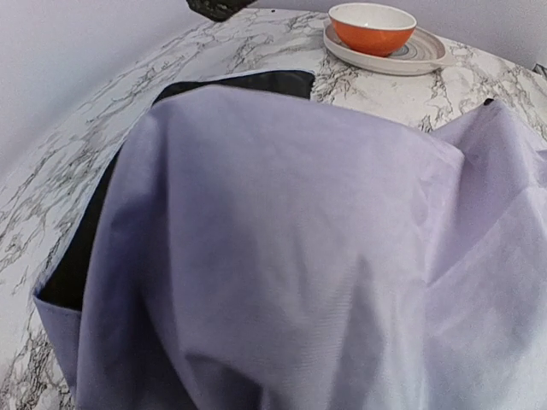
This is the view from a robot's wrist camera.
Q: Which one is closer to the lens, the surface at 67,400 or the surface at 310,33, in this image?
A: The surface at 67,400
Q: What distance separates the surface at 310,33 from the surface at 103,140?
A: ~14.5 inches
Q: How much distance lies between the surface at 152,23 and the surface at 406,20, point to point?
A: ~18.7 inches
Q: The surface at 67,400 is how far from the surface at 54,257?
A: ~5.3 inches
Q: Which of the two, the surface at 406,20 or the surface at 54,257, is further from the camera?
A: The surface at 406,20
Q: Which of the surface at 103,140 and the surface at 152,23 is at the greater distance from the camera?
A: The surface at 152,23
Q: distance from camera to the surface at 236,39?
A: ~17.3 inches
